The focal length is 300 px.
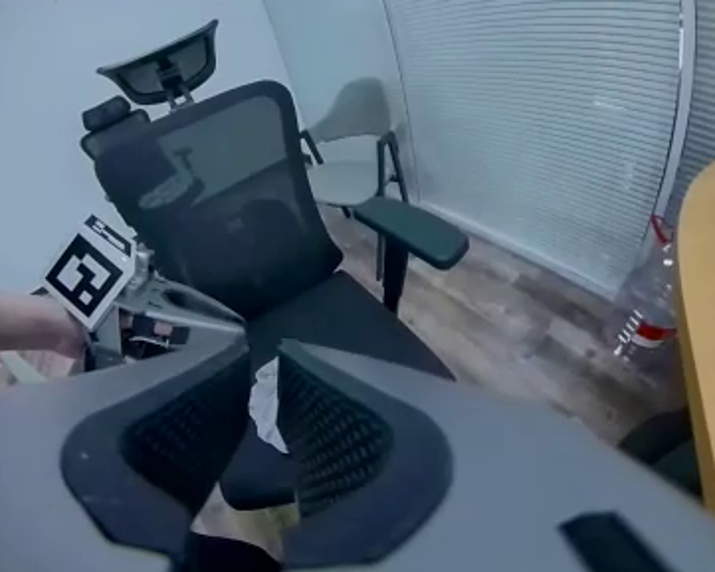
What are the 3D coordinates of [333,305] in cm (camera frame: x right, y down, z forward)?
(-6.0, 5.2, 80.4)

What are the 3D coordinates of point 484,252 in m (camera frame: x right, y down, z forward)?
(0.594, -0.136, 1.438)

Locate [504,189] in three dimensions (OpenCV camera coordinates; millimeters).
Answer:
(642, -376, 1250)

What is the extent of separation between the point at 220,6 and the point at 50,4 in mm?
1253

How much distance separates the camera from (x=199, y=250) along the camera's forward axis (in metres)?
0.675

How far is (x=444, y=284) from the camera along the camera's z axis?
4.476ft

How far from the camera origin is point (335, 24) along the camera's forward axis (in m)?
1.228

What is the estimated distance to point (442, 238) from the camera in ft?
1.599

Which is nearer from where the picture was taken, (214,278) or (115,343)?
(115,343)

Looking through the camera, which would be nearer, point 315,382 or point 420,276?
point 315,382

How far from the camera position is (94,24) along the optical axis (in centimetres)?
93.8

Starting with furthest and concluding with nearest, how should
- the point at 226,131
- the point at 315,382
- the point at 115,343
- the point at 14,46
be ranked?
the point at 14,46 > the point at 226,131 > the point at 115,343 > the point at 315,382

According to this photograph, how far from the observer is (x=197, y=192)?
621 millimetres

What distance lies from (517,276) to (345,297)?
2.889 feet

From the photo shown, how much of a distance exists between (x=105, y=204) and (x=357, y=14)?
2.120 metres

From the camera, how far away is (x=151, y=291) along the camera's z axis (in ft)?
0.812

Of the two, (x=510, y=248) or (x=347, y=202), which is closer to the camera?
(x=347, y=202)

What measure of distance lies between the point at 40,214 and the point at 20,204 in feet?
0.576

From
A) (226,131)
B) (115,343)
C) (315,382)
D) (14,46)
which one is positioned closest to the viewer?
(315,382)

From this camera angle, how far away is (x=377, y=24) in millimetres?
1080

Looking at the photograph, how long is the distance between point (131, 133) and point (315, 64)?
1541 millimetres

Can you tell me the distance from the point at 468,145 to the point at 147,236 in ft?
4.227

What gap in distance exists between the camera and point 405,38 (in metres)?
1.048
